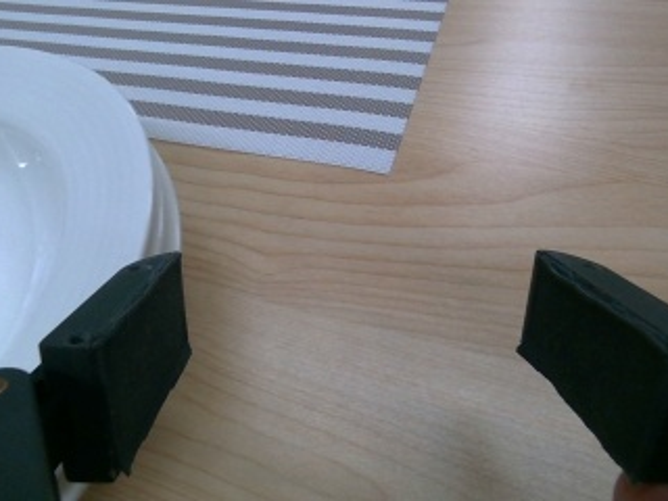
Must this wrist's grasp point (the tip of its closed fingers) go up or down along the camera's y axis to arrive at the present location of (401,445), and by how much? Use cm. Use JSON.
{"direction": "down", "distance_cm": 4.8}

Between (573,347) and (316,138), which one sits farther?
(316,138)

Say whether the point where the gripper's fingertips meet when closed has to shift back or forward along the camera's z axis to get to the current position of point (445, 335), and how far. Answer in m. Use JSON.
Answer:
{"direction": "forward", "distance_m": 0.033}

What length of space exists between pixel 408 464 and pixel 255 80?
19.7cm

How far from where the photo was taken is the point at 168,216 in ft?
0.430

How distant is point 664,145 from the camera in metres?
0.188

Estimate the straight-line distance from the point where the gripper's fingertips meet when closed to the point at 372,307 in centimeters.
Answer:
4.3

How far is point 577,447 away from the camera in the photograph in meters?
0.124

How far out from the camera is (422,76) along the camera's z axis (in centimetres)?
22.9

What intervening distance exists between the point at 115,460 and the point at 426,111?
0.625 ft

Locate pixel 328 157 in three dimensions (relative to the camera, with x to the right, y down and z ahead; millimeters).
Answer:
(-2, -41, 198)

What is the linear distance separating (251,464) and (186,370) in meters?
0.037

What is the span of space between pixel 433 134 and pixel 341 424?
0.430 ft

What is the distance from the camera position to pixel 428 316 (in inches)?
5.91

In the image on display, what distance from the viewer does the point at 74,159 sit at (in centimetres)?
13.6

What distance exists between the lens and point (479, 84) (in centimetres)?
22.2

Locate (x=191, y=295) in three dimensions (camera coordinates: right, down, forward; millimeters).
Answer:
(-51, 16, 161)

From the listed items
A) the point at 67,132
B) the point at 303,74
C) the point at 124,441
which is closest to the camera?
the point at 124,441

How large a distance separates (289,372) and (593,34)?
23.4 centimetres

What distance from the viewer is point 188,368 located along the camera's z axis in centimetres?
14.5

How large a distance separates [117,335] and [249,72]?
208mm

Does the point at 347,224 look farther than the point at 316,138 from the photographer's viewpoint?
No

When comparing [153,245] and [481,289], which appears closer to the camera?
[153,245]

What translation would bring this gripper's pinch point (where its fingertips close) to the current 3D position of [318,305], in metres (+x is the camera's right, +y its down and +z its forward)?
(-0.010, 0.012, 0.042)

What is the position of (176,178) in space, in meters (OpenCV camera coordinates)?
(-0.070, -0.032, 0.199)

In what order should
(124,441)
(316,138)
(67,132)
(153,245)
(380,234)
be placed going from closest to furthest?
(124,441), (153,245), (67,132), (380,234), (316,138)

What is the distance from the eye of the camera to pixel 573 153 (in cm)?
19.0
